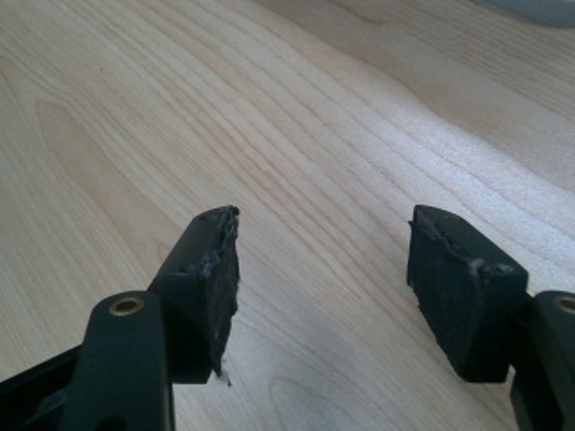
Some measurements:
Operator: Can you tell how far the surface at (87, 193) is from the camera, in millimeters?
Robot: 195mm.
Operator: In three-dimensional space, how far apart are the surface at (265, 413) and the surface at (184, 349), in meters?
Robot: 0.080m.
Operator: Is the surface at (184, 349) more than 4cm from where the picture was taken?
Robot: Yes.
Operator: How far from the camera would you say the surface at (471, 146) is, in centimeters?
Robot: 12.9cm.
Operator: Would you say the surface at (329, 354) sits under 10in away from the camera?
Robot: Yes.
